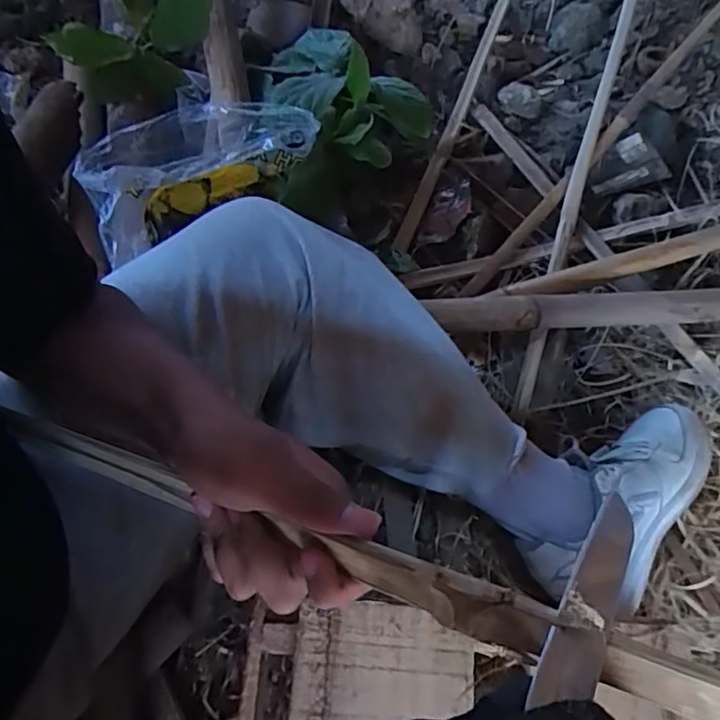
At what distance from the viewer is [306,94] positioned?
2.338ft

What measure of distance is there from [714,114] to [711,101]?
0.026 m

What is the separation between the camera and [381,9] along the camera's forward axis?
3.165 feet

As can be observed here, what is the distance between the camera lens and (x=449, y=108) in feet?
3.106

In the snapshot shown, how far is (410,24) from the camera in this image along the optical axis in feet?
3.195

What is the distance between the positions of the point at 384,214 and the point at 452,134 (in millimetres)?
187

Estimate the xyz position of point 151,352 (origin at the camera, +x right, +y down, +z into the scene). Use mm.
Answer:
(-133, -5, 370)

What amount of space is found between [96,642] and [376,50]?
0.963 metres

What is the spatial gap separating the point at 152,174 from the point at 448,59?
0.617m

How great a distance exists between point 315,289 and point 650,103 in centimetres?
73.4

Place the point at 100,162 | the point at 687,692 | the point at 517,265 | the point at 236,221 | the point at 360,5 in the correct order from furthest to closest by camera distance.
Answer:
the point at 360,5 → the point at 517,265 → the point at 100,162 → the point at 236,221 → the point at 687,692

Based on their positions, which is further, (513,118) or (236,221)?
(513,118)

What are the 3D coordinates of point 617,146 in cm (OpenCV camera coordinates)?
(40.2, -33.3, 91.2)

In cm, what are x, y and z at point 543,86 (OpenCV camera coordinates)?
(31.2, -46.5, 99.3)

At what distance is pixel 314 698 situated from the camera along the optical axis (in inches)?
11.13

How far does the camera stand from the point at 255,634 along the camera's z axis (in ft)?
0.976

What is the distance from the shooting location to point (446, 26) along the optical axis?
1.025 metres

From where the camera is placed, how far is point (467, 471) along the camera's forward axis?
59.8cm

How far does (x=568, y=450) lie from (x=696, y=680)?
46.0 cm

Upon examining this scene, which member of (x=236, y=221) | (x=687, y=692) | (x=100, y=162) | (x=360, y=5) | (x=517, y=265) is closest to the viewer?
(x=687, y=692)

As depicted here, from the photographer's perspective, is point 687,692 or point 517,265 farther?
point 517,265

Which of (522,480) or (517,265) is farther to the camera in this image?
(517,265)

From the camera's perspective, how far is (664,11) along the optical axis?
3.422 feet
